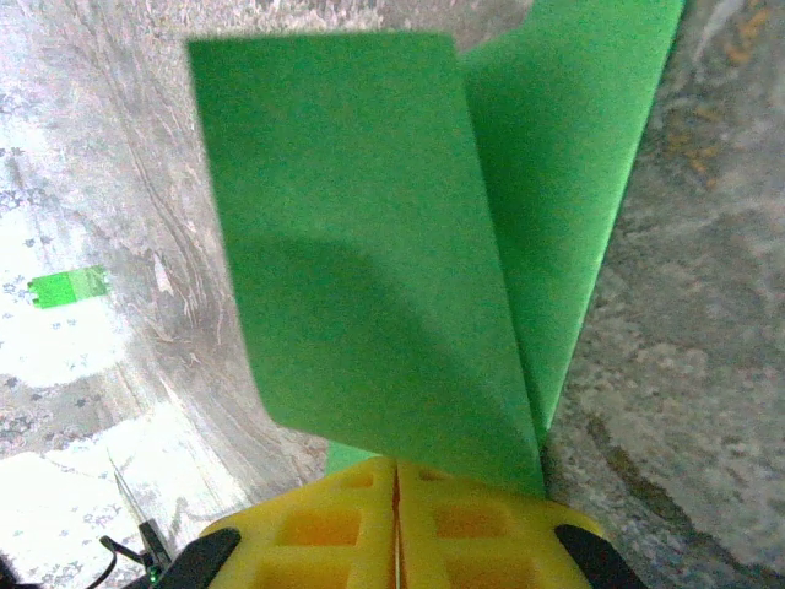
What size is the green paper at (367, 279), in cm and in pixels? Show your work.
Actual size ~ 5.8 cm
Endpoints: (317, 35), (404, 457)
Apparent size = sqrt((404 - 317)**2 + (457 - 35)**2) = 431 px
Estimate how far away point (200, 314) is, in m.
0.17
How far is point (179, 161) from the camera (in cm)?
14.9
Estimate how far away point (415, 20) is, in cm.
6.5
